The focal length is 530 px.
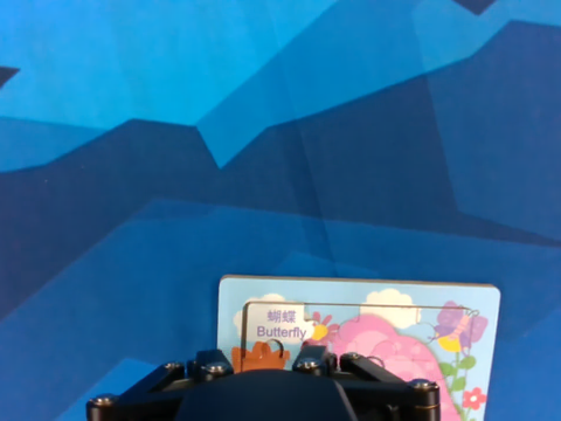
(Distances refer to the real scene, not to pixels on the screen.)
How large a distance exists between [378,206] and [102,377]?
0.167 m

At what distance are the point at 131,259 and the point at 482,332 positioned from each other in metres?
0.187

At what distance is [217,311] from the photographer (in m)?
0.271

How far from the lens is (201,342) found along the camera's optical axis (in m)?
0.273

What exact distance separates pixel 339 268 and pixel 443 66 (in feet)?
0.365

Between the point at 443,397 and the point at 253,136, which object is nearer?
the point at 253,136

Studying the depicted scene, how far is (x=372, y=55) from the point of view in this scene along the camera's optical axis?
10.00 inches

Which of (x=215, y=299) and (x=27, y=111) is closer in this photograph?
(x=27, y=111)

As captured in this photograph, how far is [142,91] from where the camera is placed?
0.812 ft

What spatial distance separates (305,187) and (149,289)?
9.4cm

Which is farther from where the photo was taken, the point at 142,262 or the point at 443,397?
the point at 443,397

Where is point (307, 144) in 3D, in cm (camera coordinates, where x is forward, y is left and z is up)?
(25.9, -1.3, 3.2)

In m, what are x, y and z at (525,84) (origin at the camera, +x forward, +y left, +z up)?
(0.263, -0.120, 0.061)

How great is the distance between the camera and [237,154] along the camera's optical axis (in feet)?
0.843

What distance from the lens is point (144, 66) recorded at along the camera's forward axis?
0.805 ft

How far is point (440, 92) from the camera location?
26.0cm

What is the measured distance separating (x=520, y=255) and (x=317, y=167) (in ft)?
0.385

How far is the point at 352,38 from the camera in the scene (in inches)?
9.90

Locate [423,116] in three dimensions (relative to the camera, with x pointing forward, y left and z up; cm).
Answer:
(26.2, -7.0, 4.6)

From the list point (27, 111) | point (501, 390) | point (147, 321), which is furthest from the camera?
point (501, 390)

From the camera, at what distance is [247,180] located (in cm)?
26.0

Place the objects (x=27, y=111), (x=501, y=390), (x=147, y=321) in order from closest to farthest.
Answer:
(x=27, y=111) → (x=147, y=321) → (x=501, y=390)

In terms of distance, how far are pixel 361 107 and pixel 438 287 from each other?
101 millimetres
